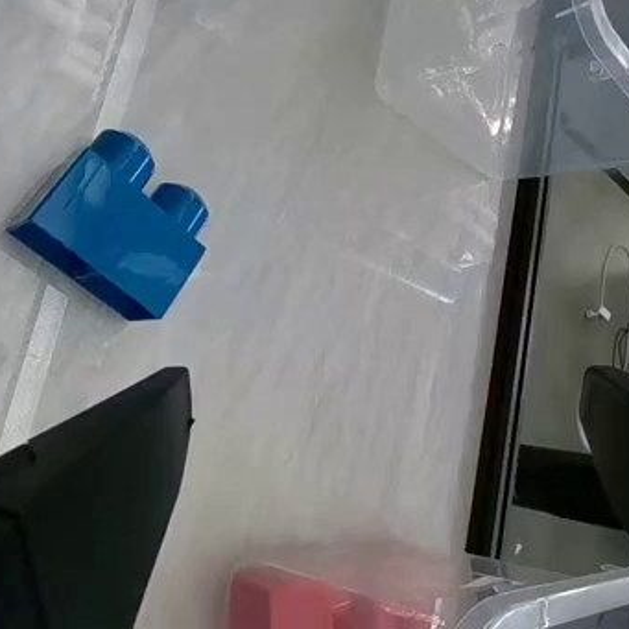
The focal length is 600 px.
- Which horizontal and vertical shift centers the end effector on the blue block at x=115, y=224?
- 9.4 cm left and 0.1 cm up to line up with the blue block at x=115, y=224.
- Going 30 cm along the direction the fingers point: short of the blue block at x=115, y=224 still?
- no
